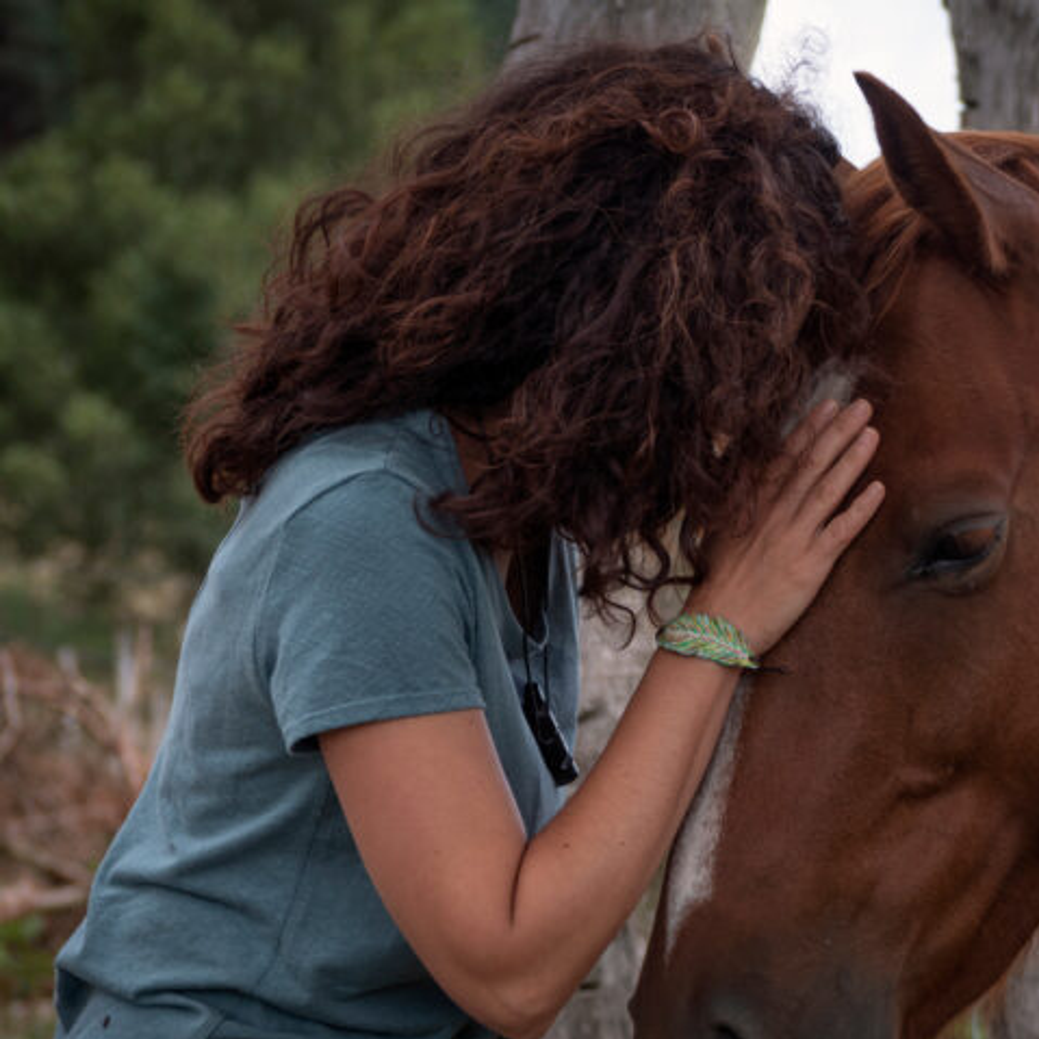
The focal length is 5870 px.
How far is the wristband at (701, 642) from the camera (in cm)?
347.0
